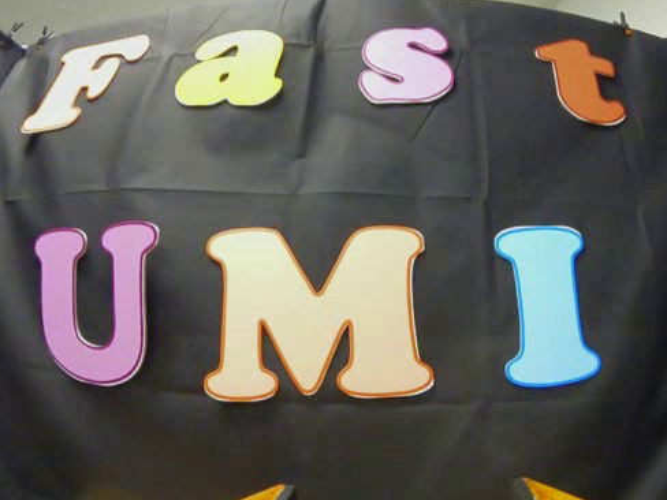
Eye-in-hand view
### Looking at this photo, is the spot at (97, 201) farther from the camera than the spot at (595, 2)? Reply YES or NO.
NO

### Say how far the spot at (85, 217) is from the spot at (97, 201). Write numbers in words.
forty-one millimetres

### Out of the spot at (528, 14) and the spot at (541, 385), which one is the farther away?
the spot at (528, 14)

